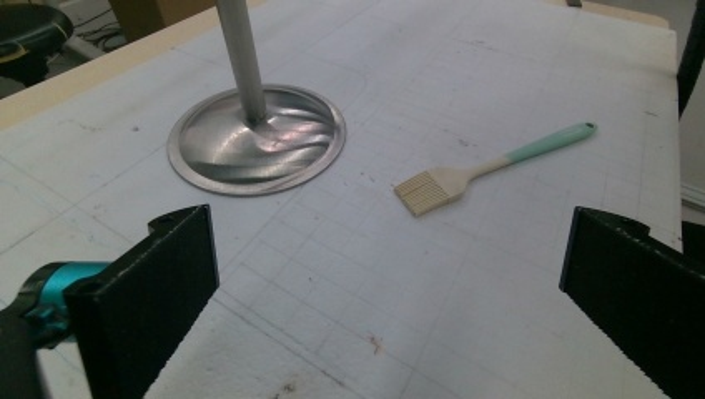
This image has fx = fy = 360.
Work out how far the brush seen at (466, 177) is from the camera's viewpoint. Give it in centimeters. 27.5
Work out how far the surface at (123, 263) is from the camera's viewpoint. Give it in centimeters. 6.6
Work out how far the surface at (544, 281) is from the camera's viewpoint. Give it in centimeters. 22.3
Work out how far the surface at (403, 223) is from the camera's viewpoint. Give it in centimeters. 25.0
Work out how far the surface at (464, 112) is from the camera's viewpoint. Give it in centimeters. 33.9
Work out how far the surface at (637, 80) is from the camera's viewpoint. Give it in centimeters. 38.5
